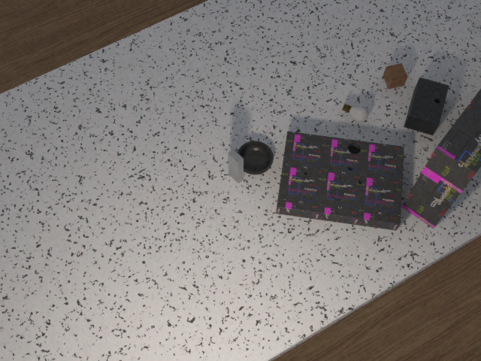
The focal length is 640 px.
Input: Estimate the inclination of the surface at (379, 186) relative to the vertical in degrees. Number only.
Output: 90
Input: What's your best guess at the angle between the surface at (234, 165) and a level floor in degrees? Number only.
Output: 89
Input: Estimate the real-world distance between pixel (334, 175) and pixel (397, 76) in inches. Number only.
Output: 8.6
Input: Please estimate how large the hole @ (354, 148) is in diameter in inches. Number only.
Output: 0.8
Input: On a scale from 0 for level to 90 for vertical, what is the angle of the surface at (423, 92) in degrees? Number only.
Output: 0
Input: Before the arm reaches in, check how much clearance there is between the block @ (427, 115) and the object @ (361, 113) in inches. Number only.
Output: 2.4
